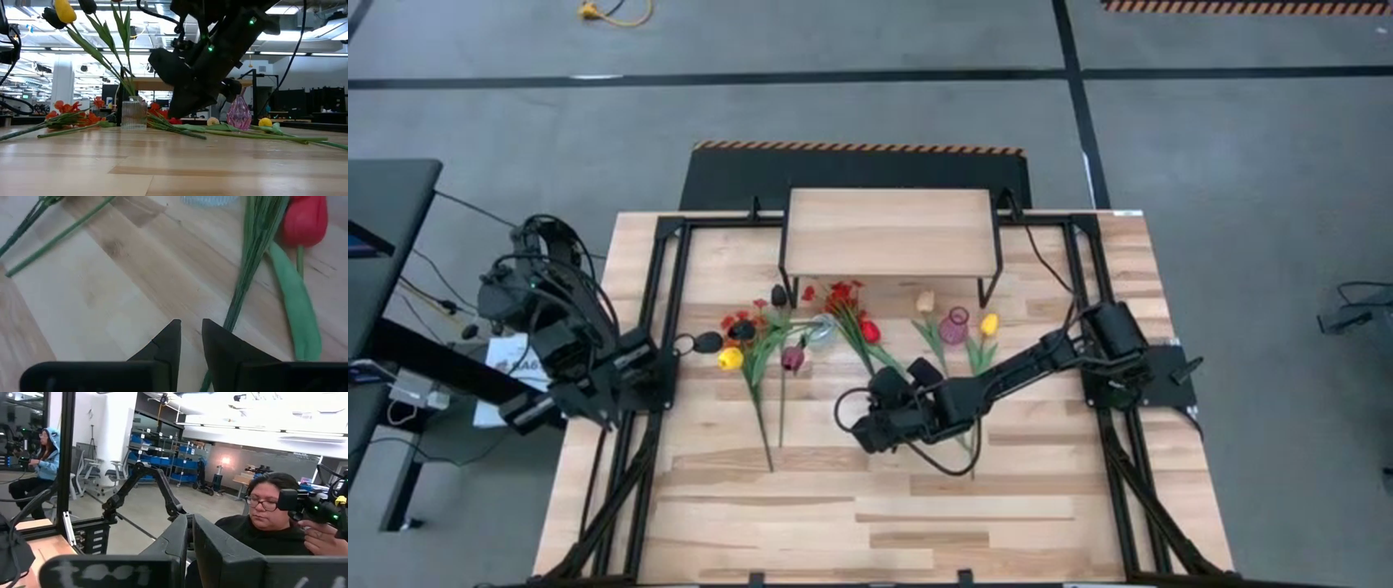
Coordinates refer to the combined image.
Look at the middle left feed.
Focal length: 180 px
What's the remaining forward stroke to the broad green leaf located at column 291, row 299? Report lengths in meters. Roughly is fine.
0.03 meters.
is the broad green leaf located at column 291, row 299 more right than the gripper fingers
Yes.
